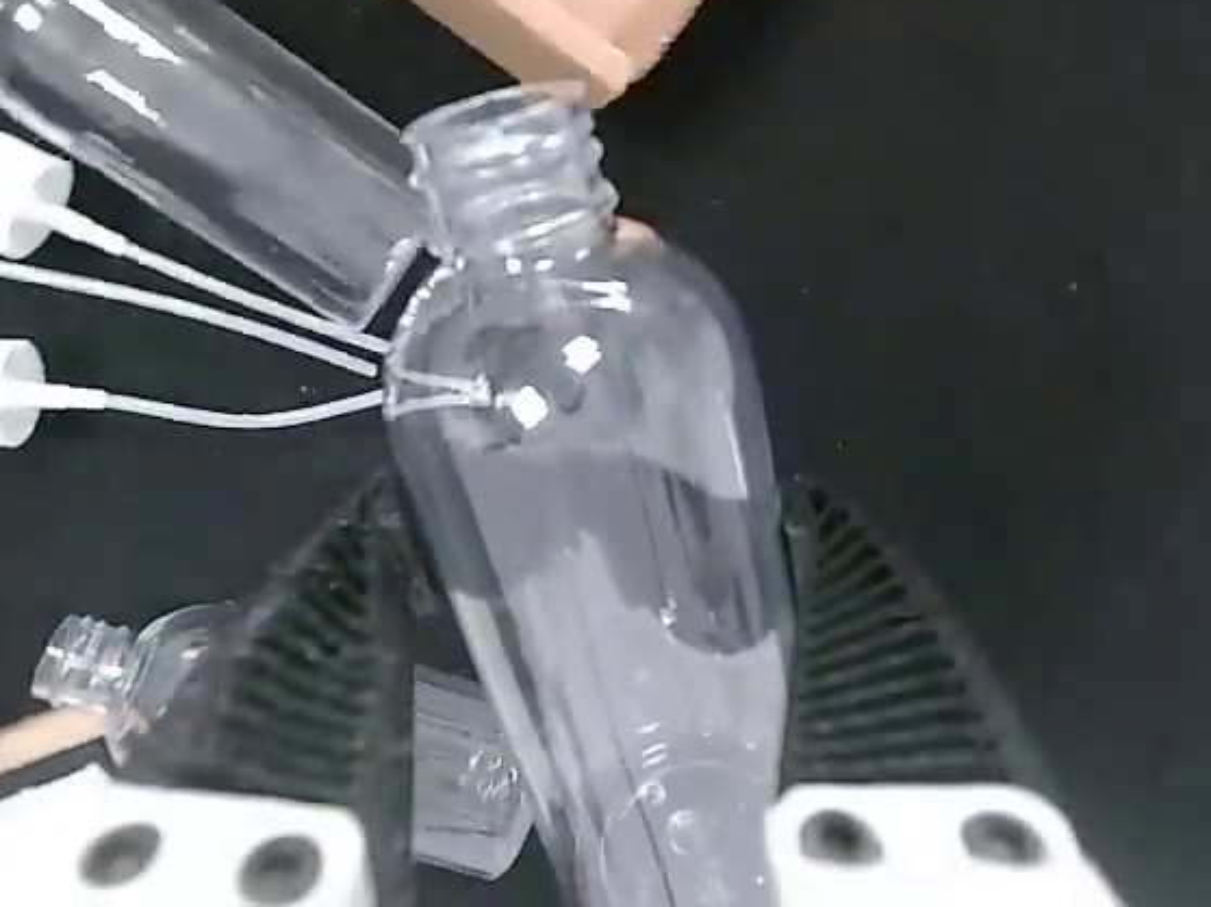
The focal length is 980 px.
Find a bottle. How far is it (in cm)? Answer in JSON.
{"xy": [87, 37], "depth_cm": 17.9}
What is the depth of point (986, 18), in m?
0.253
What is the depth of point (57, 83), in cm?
18.0
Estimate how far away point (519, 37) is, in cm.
19.1
